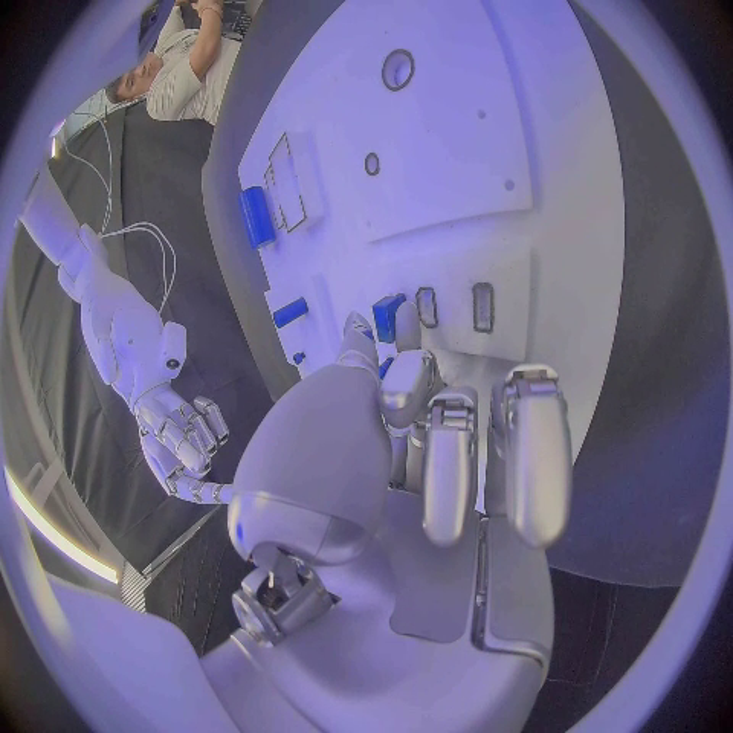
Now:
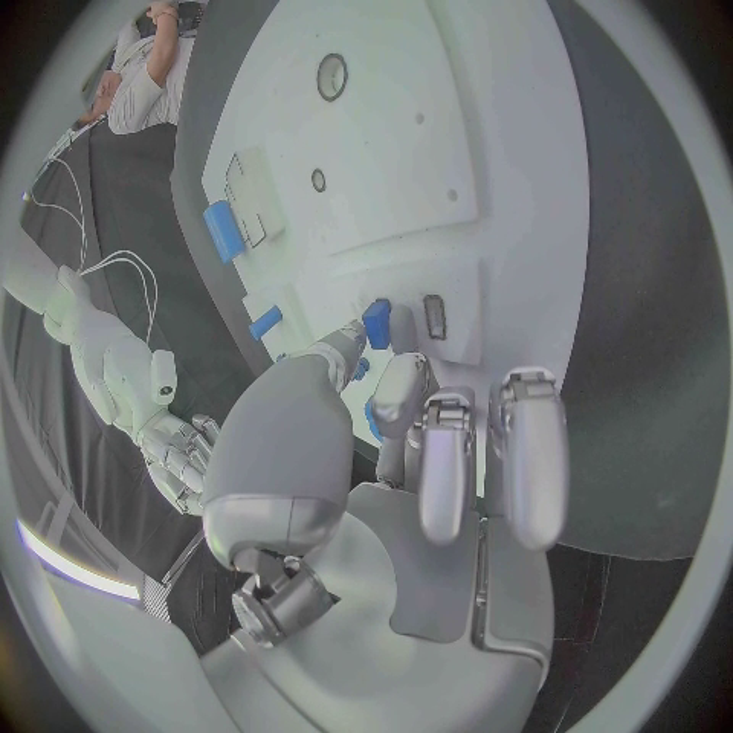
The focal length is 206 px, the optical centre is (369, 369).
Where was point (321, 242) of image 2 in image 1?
[366, 226]
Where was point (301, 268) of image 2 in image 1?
[337, 256]
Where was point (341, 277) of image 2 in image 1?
[382, 265]
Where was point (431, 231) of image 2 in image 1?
[483, 221]
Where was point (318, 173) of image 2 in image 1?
[372, 157]
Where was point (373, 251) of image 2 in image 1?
[421, 238]
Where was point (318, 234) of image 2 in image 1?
[363, 218]
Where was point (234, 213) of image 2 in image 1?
[270, 199]
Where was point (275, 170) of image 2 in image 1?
[323, 155]
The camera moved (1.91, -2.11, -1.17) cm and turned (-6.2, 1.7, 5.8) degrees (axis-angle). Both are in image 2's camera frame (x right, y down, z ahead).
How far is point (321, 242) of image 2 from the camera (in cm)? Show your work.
Same point in image 1: (366, 226)
Lens distortion: too large to triangulate
Estimated depth ≈ 13.4 cm
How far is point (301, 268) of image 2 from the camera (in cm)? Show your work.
Same point in image 1: (337, 256)
Lens distortion: too large to triangulate
Estimated depth ≈ 17.3 cm
